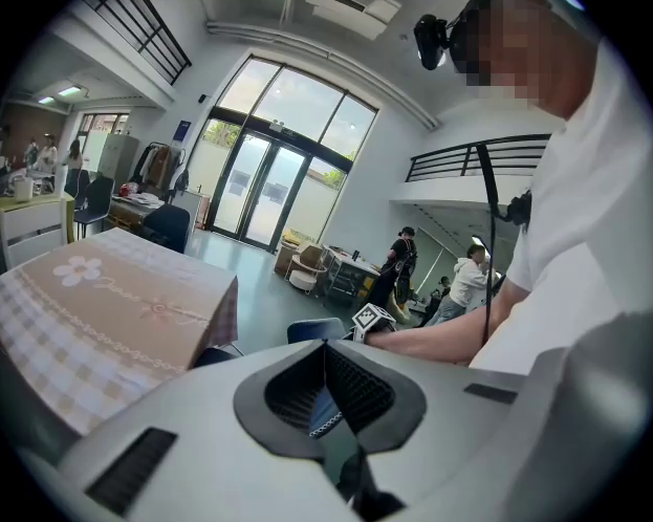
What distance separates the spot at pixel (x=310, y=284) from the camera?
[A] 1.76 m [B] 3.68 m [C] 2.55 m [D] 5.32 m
C
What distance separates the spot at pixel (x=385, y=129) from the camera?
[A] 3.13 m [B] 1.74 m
A
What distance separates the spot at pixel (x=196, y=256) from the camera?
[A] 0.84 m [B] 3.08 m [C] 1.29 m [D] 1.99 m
D
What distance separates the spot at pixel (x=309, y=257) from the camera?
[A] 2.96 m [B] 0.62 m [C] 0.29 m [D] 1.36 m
A
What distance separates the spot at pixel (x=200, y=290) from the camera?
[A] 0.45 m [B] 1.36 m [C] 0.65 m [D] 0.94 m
A
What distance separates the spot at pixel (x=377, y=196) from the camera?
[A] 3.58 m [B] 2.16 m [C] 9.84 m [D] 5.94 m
A
